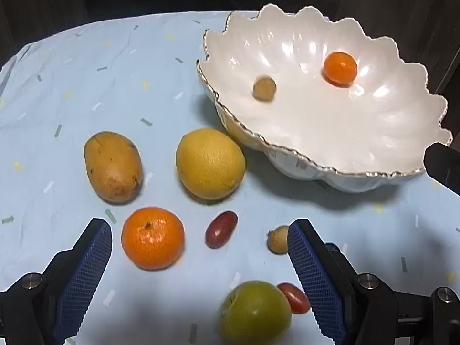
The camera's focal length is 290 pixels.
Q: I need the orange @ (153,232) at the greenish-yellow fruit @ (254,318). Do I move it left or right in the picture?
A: right
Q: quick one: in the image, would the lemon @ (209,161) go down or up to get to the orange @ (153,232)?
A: down
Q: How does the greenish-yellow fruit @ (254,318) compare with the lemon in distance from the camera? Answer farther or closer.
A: closer
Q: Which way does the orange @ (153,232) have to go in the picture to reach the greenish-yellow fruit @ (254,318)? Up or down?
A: down
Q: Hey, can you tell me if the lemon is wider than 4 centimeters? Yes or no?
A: yes
